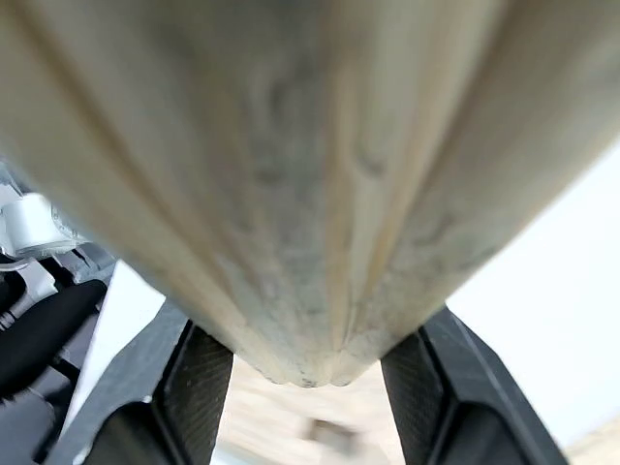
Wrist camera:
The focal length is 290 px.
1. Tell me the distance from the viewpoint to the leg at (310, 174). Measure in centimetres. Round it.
Close to 4 cm.
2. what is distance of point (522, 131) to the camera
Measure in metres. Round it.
Maybe 0.03 m.
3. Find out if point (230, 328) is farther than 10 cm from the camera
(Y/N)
N
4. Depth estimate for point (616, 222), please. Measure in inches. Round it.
It's 10 in away.
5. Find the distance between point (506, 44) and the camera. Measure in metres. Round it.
The camera is 0.03 m from point (506, 44).
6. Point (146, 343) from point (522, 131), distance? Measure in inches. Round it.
Straight line: 3 in.
